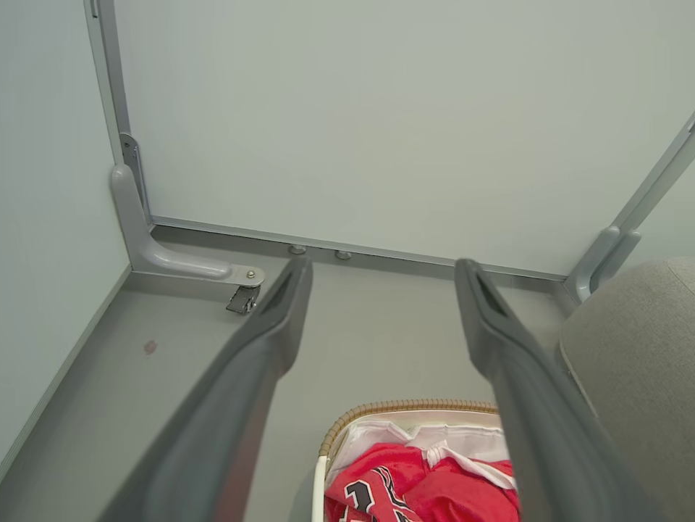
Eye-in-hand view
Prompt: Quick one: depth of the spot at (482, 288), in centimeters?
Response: 9.0 cm

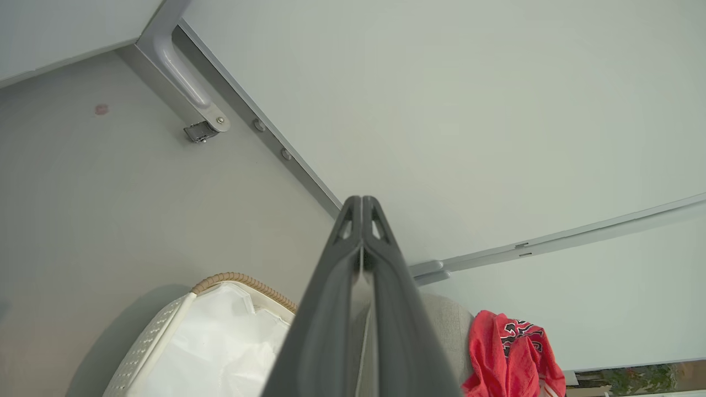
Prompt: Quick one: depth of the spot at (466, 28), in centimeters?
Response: 46.5 cm

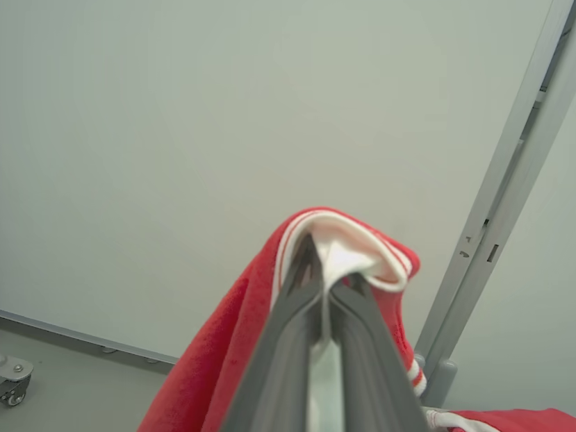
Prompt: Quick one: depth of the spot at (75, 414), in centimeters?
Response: 67.4 cm

